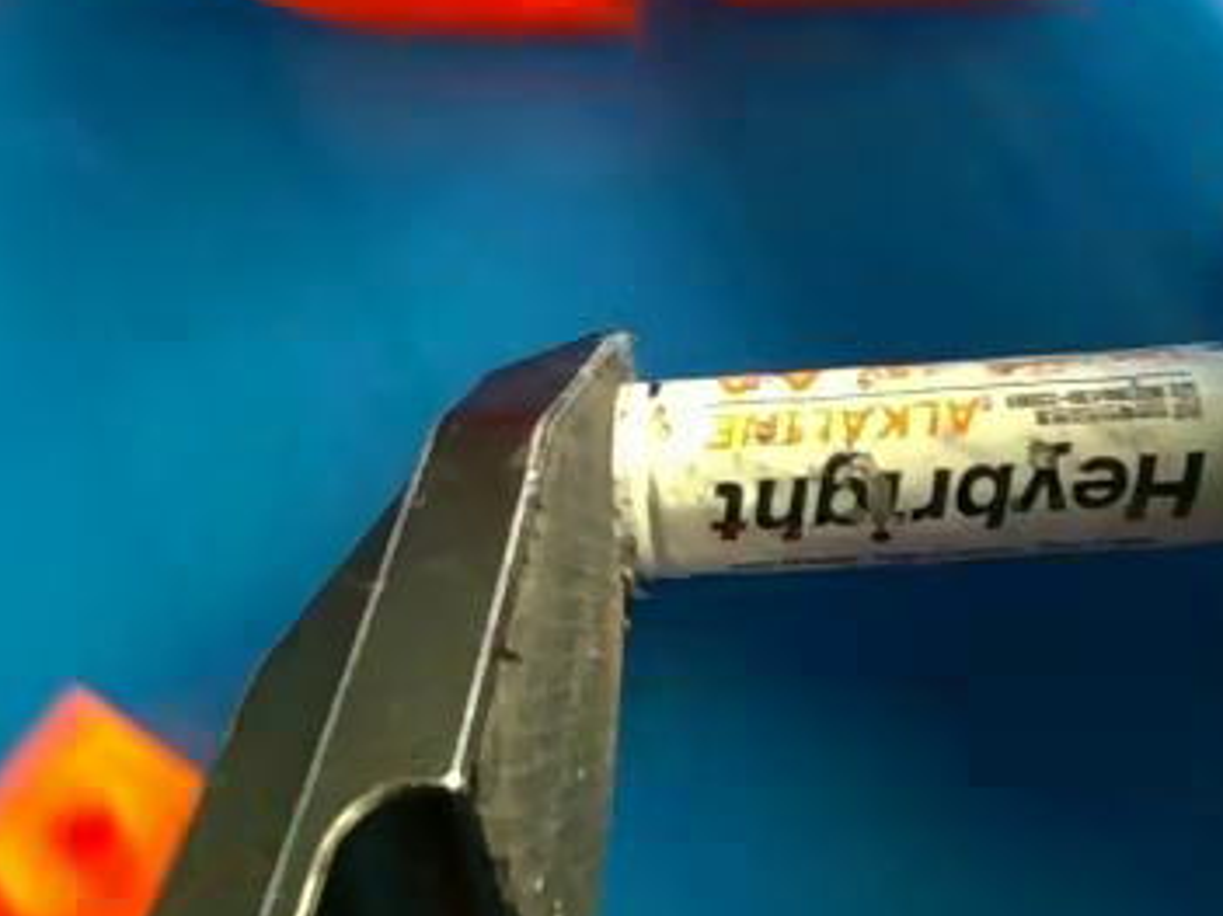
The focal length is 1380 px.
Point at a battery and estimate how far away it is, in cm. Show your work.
Position in the image: (1130, 444)
Edges: (958, 364), (970, 555)
Size in the image = sqrt((970 - 958)^2 + (555 - 364)^2) = 191 px
Physical size ≈ 1.3 cm
Depth = focal length * physical size / size in the image = 1380 * 1.3 / 191 = 9.4 cm
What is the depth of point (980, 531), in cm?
9.6
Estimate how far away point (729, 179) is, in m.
0.120
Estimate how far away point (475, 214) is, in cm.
11.9
